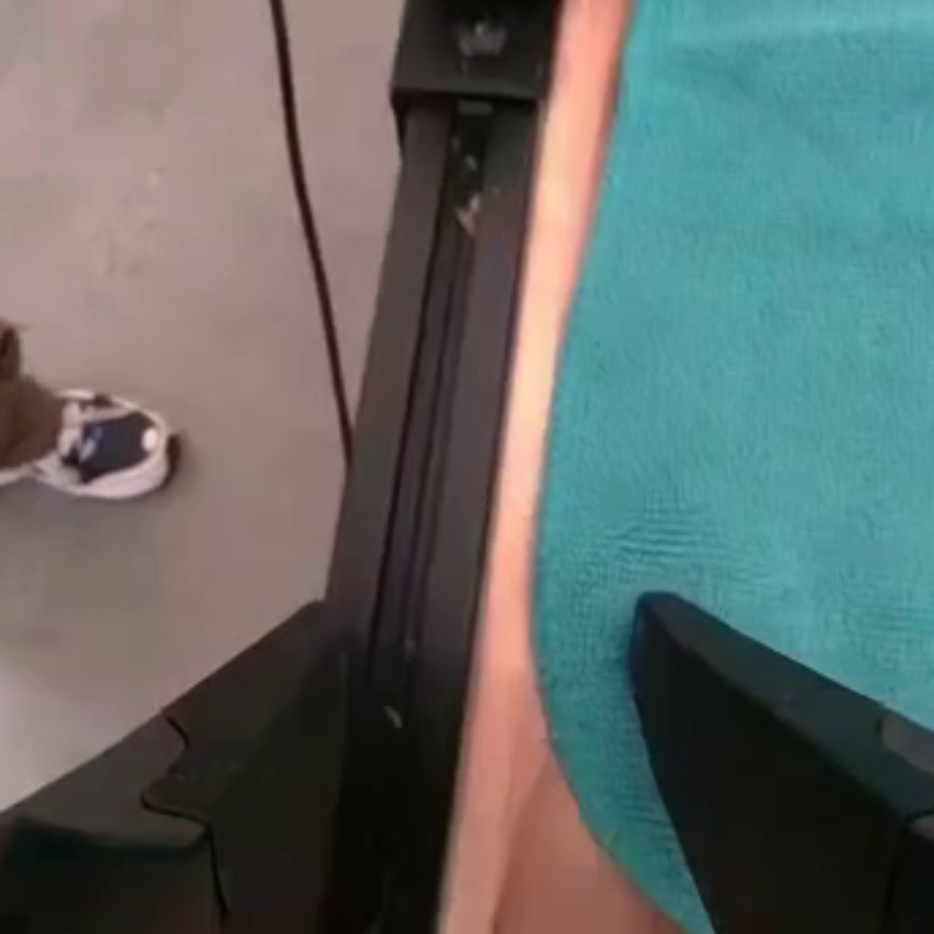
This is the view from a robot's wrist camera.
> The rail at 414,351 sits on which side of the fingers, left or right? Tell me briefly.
The rail at 414,351 is positioned to the gripper's left.
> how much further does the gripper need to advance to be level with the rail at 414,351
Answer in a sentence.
Measured along the approach axis, the fingertips are short of the rail at 414,351 by 0.028 m.
